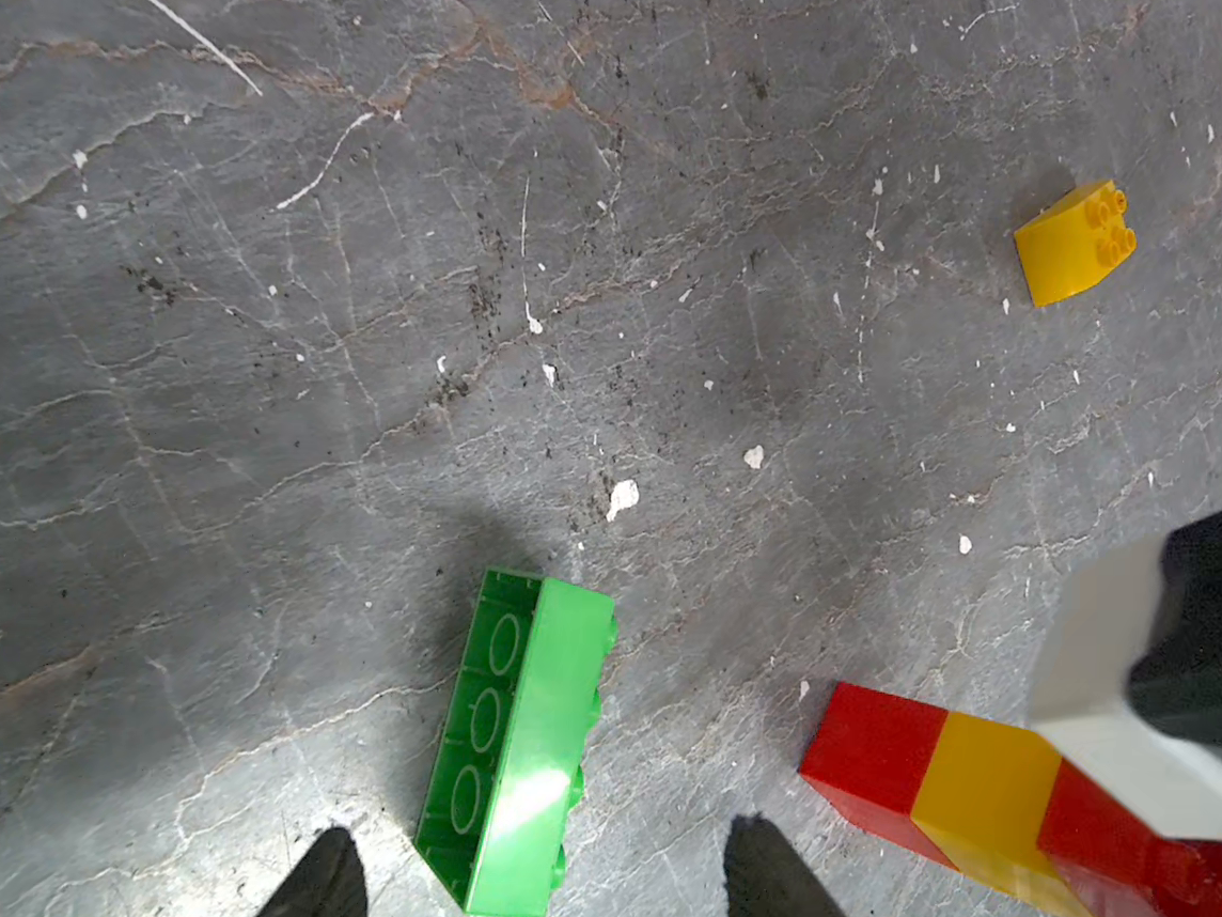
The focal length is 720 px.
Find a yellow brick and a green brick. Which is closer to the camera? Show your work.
Yellow brick: at (1071, 241), depth ≈ 29.0 cm
Green brick: at (519, 746), depth ≈ 14.5 cm
Depths: 14.5 < 29.0
Answer: green brick
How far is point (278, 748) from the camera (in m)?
0.153
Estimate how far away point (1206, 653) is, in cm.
8.3
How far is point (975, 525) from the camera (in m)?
0.275
